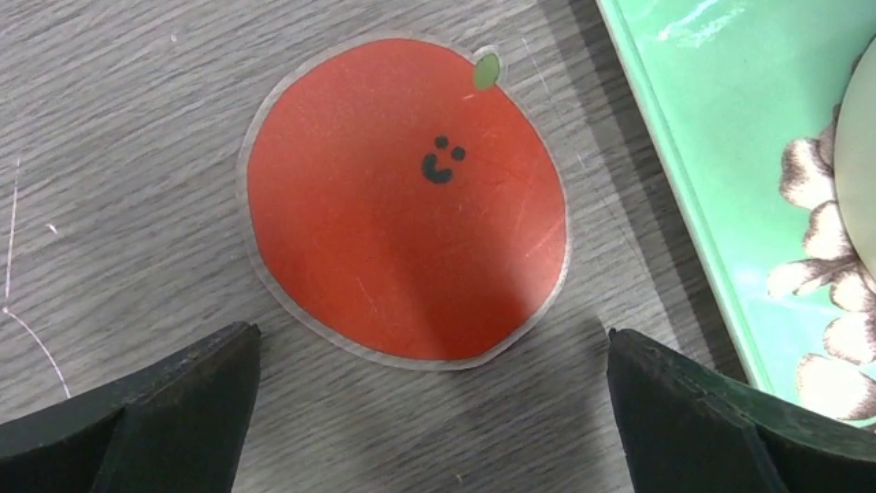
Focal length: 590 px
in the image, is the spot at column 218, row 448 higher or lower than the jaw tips lower
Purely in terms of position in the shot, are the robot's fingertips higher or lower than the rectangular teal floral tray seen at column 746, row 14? lower
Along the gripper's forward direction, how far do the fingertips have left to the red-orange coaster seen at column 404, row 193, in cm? 3.0 cm
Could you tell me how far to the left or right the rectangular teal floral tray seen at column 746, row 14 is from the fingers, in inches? right: 3.2 in
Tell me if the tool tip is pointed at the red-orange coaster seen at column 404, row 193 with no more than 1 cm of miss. nope
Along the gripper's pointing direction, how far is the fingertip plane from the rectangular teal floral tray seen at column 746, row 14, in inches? 2.6 in
